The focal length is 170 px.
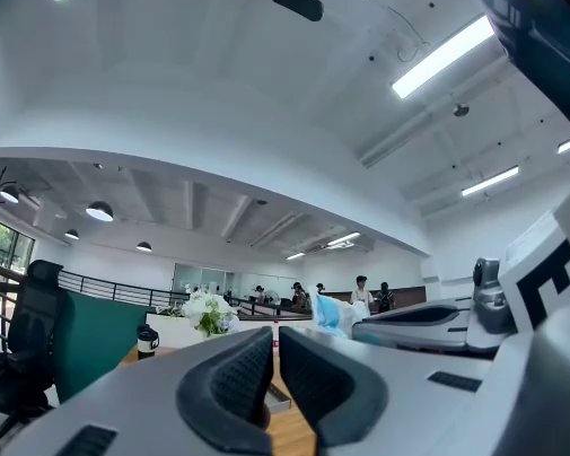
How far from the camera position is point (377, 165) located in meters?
2.99

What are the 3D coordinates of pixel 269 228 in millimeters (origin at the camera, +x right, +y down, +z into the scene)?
(-547, 15, 5878)

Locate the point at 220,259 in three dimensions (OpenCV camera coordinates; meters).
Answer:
(-2.427, 1.154, 6.043)

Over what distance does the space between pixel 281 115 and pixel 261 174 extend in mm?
1169

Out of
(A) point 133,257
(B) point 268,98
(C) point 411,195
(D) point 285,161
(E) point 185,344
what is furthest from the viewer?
(A) point 133,257

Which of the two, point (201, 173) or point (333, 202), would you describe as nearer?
point (201, 173)

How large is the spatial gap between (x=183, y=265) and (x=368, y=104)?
260.61 inches

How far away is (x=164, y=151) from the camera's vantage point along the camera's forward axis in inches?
49.25

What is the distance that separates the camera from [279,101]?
2180 millimetres

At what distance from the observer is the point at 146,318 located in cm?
76.8

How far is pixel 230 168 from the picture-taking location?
1.53m

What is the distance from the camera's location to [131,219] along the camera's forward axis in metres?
4.76

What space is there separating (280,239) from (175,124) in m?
5.22

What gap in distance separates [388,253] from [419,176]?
8.674 feet

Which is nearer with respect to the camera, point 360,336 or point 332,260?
point 360,336

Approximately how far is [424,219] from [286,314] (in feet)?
14.36

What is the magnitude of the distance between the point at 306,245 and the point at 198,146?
506.3 cm

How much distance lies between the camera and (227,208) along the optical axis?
4.89 metres

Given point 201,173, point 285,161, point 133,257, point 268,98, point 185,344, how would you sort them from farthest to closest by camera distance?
point 133,257 > point 268,98 > point 285,161 > point 201,173 > point 185,344

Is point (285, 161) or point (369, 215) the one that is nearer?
point (285, 161)

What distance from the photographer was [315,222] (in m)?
5.16

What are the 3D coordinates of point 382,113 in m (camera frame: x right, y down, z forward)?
(1.479, -1.754, 2.193)

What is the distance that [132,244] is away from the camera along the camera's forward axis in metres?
4.58
